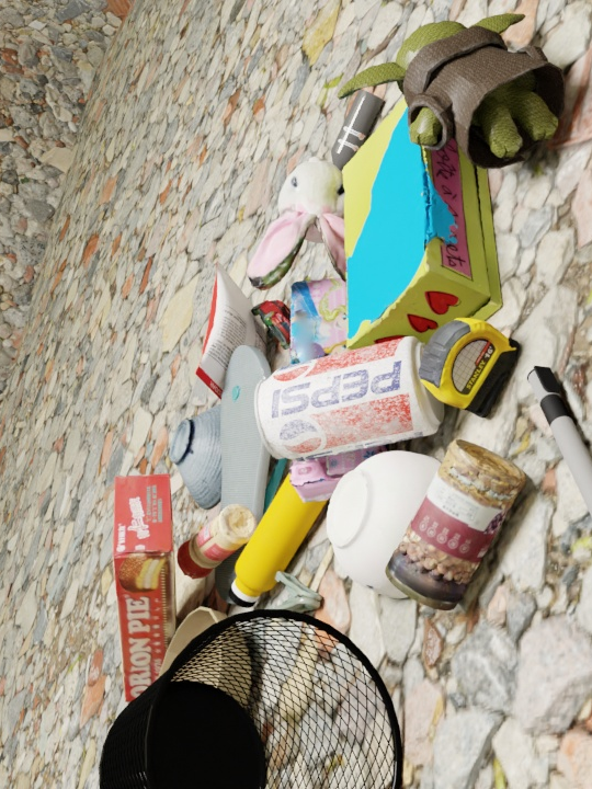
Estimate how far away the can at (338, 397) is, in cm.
79.5
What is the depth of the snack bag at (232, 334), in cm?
112.5
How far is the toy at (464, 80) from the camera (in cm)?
79.3
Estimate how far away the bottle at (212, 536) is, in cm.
99.9
